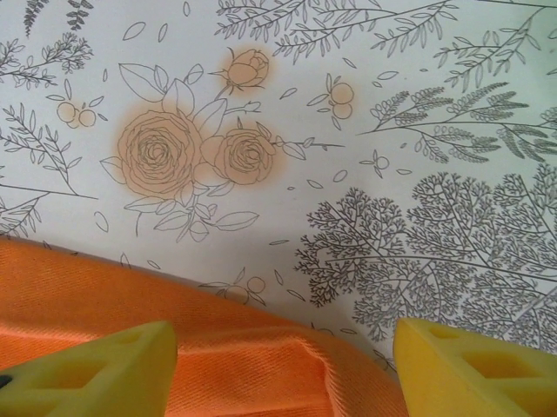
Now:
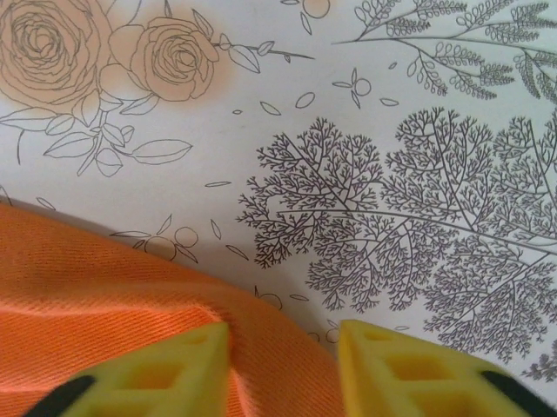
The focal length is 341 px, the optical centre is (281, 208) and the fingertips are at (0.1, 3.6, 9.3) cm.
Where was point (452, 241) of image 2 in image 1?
[472, 277]
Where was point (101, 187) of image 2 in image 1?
[193, 250]
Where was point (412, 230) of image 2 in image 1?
[436, 269]
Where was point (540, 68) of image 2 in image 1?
[519, 136]
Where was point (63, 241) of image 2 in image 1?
[168, 292]
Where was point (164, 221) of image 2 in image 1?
[239, 273]
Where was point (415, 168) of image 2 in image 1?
[431, 219]
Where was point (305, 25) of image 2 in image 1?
[335, 124]
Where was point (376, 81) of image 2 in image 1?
[392, 157]
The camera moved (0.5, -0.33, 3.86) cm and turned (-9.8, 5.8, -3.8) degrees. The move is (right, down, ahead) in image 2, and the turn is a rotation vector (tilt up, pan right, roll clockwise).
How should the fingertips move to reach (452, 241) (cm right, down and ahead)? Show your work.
Match in image 1: (472, 277)
Lens distortion: small
Without the rotation = (472, 277) rotated by (9.8, -5.8, 3.8) degrees = (423, 226)
Parallax in x = 423 - 452 = -29 px
Pixels from centre = 423 - 281 = 142 px
Depth = (focal length * move right - pixels from centre * move ahead) / parallax = (341 * 0.5 - 142 * 3.86) / (-29) = (170.5 - 548.12) / (-29) = -377.62 / (-29) = 13.0 cm
Right of the camera = (x - centre x) * depth / focal length = (452 - 281) * 13.0 / 341 = 6.5 cm
Down from the camera = (y - centre y) * depth / focal length = (241 - 208) * 13.0 / 341 = 1.3 cm
From the fingertips = (right, down, depth) - fingertips = (6.5, 1.3, 13.0) - (0.1, 3.6, 9.3) = (6.4, -2.3, 3.7) cm
Would closing now pinch that exact spot? no
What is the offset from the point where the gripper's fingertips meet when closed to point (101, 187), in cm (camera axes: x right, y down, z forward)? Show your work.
Match in image 1: (193, 250)
Lens distortion: small
Without the rotation = (193, 250) rotated by (9.8, -5.8, 3.8) degrees = (155, 185)
Parallax in x = 155 - 101 = 54 px
Pixels from centre = 155 - 281 = -126 px
Depth = (focal length * move right - pixels from centre * move ahead) / parallax = (341 * 0.5 - (-126) * 3.86) / 54 = (170.5 - (-486.36)) / 54 = 656.86 / 54 = 12.2 cm
Right of the camera = (x - centre x) * depth / focal length = (101 - 281) * 12.2 / 341 = -6.4 cm
Down from the camera = (y - centre y) * depth / focal length = (187 - 208) * 12.2 / 341 = -0.8 cm
From the fingertips = (right, down, depth) - fingertips = (-6.4, -0.8, 12.2) - (0.1, 3.6, 9.3) = (-6.5, -4.4, 2.9) cm
Would closing now pinch that exact spot? no
